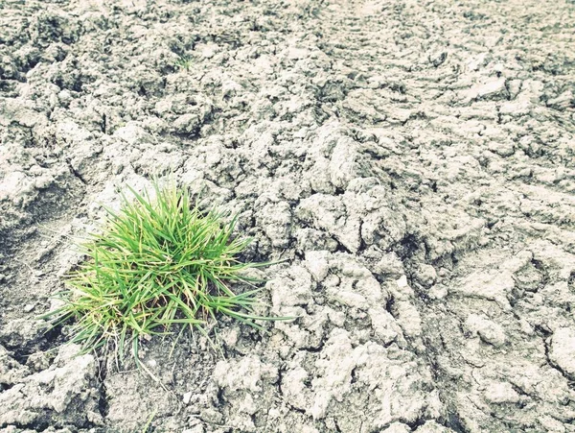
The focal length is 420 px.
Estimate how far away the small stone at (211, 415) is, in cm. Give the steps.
Endpoints: (200, 416), (223, 416)
Physical span ≈ 2.1 cm
Span in the image = 223 - 200 = 23 px
Depth = focal length × physical span / span in the image = 420 × 2.1 / 23 = 38.3 cm
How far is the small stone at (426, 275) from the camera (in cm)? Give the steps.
Endpoints: (431, 264), (420, 285)
Physical span ≈ 2.6 cm
Span in the image = √((431 - 420)² + (285 - 264)²) = 24 px
Depth = focal length × physical span / span in the image = 420 × 2.6 / 24 = 45.5 cm
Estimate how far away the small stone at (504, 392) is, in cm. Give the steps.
Endpoints: (483, 395), (518, 393)
Physical span ≈ 3.3 cm
Span in the image = √((518 - 483)² + (395 - 393)²) = 35 px
Depth = focal length × physical span / span in the image = 420 × 3.3 / 35 = 39.6 cm
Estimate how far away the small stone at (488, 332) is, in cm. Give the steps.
Endpoints: (466, 318), (506, 341)
Physical span ≈ 4.8 cm
Span in the image = √((506 - 466)² + (341 - 318)²) = 46 px
Depth = focal length × physical span / span in the image = 420 × 4.8 / 46 = 43.8 cm
